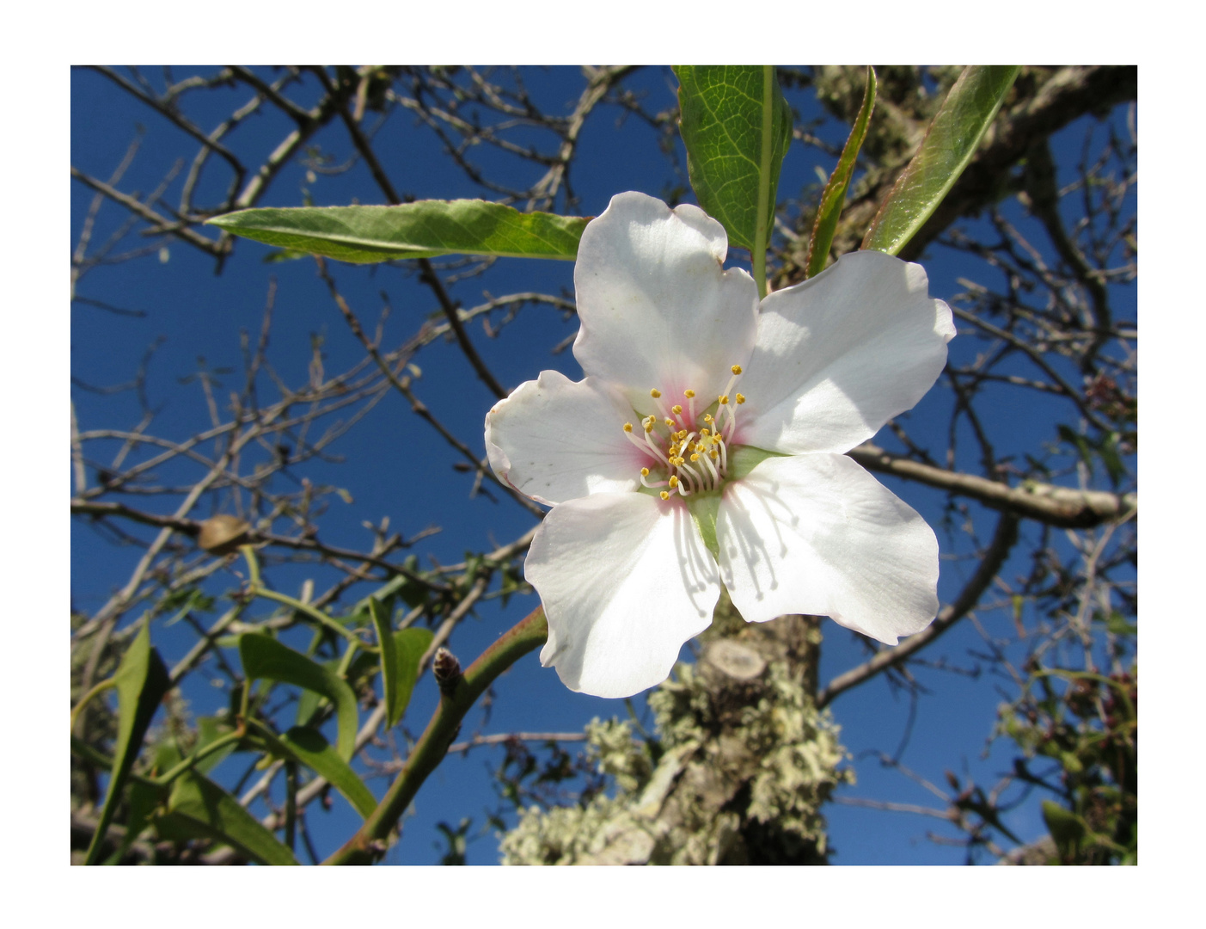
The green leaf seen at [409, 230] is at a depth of 7cm.
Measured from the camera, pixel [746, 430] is 7cm away.
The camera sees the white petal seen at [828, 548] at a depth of 6cm.
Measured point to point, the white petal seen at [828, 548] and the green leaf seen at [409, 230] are 4cm apart.
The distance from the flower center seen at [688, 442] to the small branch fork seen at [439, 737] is 3cm.
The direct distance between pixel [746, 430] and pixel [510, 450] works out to 2cm.
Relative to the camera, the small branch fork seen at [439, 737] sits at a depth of 7cm.
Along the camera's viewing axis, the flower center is 7cm out.
